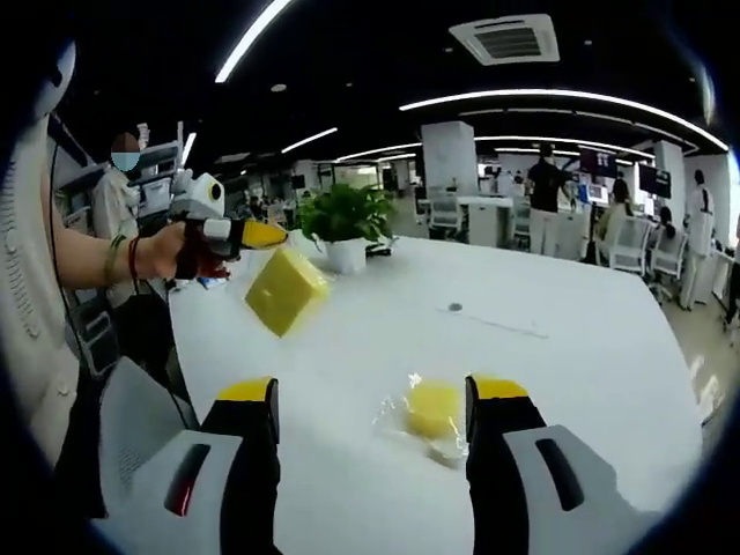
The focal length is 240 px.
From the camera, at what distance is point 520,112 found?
3934 mm

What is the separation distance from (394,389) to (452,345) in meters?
0.160

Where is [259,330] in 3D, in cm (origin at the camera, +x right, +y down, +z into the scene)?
(-29.2, 14.8, 57.9)

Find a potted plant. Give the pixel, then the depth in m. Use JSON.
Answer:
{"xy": [343, 224], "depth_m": 0.807}

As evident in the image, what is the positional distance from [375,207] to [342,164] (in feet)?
17.896

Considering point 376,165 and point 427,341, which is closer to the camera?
point 427,341

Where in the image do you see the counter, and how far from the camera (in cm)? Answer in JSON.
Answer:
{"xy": [555, 382], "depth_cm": 30.1}

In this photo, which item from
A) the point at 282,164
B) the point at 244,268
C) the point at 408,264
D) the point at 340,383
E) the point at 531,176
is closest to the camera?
the point at 340,383

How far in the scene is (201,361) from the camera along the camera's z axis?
1.473 ft

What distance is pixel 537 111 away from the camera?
11.171ft

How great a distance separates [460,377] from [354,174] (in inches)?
234.72

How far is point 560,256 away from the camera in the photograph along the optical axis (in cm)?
227.9

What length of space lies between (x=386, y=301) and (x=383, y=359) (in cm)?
24.1

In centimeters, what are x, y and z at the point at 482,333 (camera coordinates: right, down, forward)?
(23.9, 12.9, 47.7)

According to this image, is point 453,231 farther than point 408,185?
No

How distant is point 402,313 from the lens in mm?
597

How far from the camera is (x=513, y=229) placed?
2759mm

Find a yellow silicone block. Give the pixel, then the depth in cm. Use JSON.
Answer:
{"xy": [286, 290], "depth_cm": 25.4}

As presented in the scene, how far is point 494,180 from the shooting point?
16.023 ft

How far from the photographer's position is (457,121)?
459.3 centimetres

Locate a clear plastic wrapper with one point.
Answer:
[399, 417]
